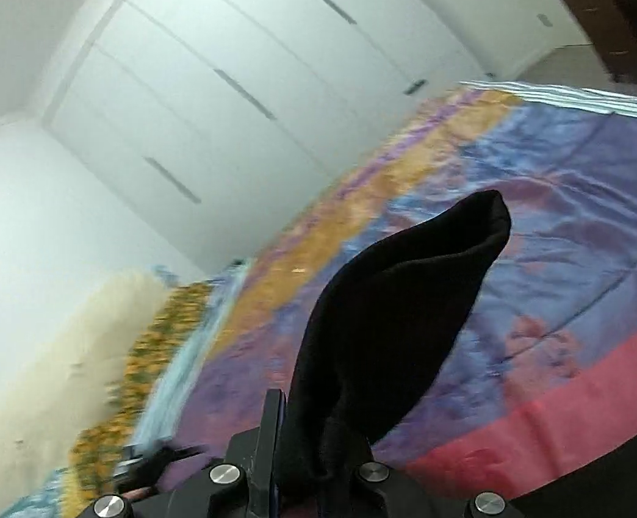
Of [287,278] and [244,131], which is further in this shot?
[244,131]

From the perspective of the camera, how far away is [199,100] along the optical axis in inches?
78.42

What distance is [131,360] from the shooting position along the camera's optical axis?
4.614ft

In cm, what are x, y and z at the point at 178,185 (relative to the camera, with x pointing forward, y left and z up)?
(220.2, 85.5, 46.9)

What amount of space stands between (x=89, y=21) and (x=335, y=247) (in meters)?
2.228

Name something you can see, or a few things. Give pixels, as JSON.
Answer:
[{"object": "soft black cloth pants", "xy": [387, 323]}]

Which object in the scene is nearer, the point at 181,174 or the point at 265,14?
the point at 265,14

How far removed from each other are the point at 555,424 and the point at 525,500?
0.225ft

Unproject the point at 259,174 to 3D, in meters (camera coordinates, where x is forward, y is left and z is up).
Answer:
(2.168, 0.342, 0.502)

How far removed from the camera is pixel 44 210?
1.703 metres

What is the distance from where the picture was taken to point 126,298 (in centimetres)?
166.3

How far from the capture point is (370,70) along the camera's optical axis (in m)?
1.932

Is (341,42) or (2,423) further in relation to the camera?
(341,42)

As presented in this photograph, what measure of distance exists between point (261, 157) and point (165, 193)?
660mm

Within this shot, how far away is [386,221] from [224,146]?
5.025 ft

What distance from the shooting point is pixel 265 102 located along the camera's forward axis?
2000mm

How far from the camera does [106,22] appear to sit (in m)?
1.748

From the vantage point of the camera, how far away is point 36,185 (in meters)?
1.764
